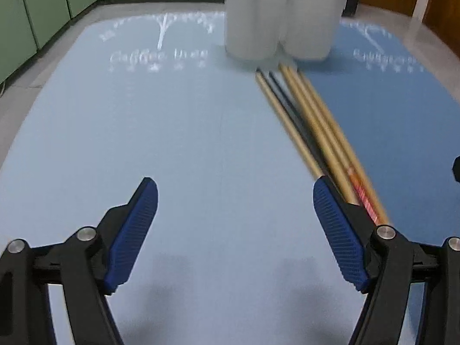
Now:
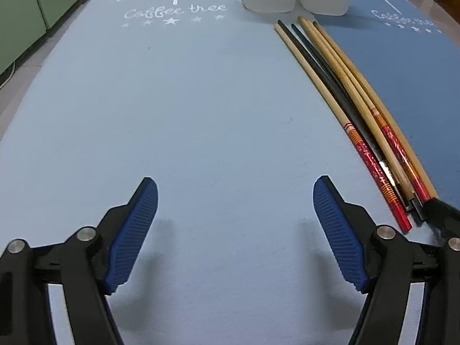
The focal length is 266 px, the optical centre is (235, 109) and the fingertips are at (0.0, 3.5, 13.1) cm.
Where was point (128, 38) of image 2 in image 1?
[114, 81]
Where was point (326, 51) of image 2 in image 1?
[304, 104]
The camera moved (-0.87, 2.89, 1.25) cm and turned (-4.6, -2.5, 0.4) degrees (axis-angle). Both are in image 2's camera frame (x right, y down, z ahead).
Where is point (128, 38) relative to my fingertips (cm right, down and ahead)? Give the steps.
Same point in image 1: (114, 81)
Lens distortion: too large to triangulate
Estimated depth ≈ 26.4 cm
Right of the camera ≈ -11.5 cm
Down from the camera ≈ -7.7 cm
From the fingertips = (right, down, depth) − fingertips = (-11.5, -7.7, 26.4) − (0.0, 3.5, 13.1) = (-11.5, -11.2, 13.3) cm
Would the fingertips close on that exact spot? no
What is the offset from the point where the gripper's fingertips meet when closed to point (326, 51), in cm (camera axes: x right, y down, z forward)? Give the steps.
Same point in image 1: (304, 104)
Lens distortion: too large to triangulate
Estimated depth ≈ 23.9 cm
Right of the camera ≈ 8.8 cm
Down from the camera ≈ -5.6 cm
From the fingertips = (right, down, depth) − fingertips = (8.8, -5.6, 23.9) − (0.0, 3.5, 13.1) = (8.8, -9.1, 10.8) cm
Would the fingertips close on that exact spot? no
